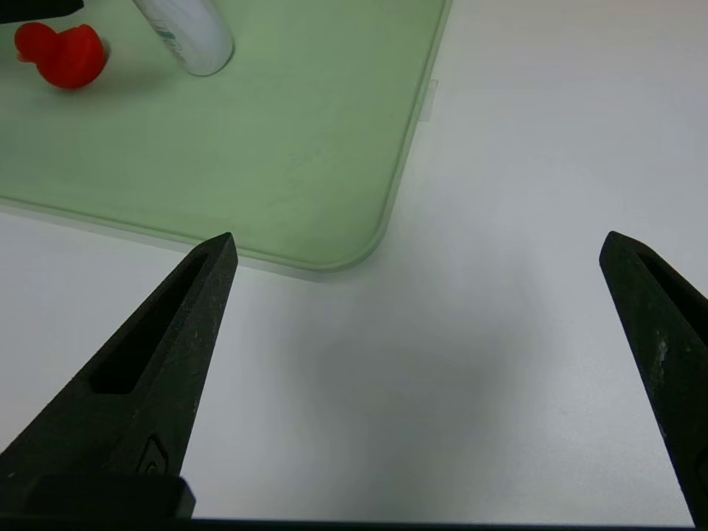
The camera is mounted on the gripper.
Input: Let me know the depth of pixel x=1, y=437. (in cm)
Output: About 27.9 centimeters
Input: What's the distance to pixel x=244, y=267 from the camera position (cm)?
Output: About 28.0 centimeters
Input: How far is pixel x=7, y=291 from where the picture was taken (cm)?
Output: About 31.3 centimeters
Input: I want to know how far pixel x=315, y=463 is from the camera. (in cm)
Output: About 23.4 centimeters
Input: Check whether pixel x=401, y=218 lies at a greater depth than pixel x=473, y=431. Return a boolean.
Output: True
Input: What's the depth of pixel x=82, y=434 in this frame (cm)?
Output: About 6.7 centimeters
